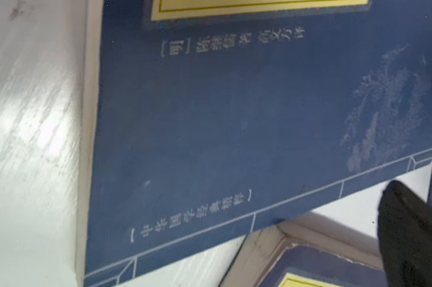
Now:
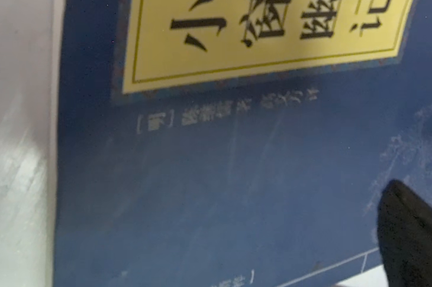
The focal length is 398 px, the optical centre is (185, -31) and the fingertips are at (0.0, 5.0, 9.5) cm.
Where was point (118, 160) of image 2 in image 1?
[145, 80]
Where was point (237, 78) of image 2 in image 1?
[240, 14]
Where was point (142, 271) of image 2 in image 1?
[161, 183]
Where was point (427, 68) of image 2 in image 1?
[391, 16]
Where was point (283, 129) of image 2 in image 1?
[275, 62]
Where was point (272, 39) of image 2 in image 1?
out of view
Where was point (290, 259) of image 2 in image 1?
[280, 181]
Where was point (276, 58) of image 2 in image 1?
out of view
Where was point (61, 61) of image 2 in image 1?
out of view
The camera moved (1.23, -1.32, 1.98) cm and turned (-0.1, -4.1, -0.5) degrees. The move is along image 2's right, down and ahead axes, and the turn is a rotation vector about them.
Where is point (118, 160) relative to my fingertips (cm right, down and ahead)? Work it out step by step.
Match in image 1: (145, 80)
Lens distortion: small
Without the rotation = (145, 80) rotated by (0.1, 4.1, 0.5) degrees = (173, 79)
Shift in y = 79 - 160 = -81 px
Pixels from centre = 79 - (-31) = 110 px
Depth = (focal length × move down - pixels from centre × move ahead) / shift = (398 × (-1.32) - 110 × 1.98) / (-81) = (-525.36 - 217.8) / (-81) = -743.16 / (-81) = 9.2 cm
Right of the camera ≈ -1.5 cm
Down from the camera ≈ 4.1 cm
From the fingertips = (right, down, depth) - fingertips = (-1.5, 4.1, 9.2) - (0.0, 5.0, 9.5) = (-1.5, -0.9, -0.3) cm
Is that point where the fingertips would close? yes
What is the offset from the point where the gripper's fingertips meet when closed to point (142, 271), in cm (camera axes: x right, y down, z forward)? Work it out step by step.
Match in image 1: (161, 183)
Lens distortion: small
Without the rotation = (161, 183) rotated by (0.1, 4.1, 0.5) degrees = (188, 182)
Shift in y = 182 - 271 = -89 px
Pixels from centre = 182 - (-31) = 213 px
Depth = (focal length × move down - pixels from centre × move ahead) / shift = (398 × (-1.32) - 213 × 1.98) / (-89) = (-525.36 - 421.74) / (-89) = -947.1 / (-89) = 10.6 cm
Right of the camera ≈ -1.1 cm
Down from the camera ≈ 7.5 cm
From the fingertips = (right, down, depth) - fingertips = (-1.1, 7.5, 10.6) - (0.0, 5.0, 9.5) = (-1.1, 2.5, 1.1) cm
Is that point where the fingertips would close? no
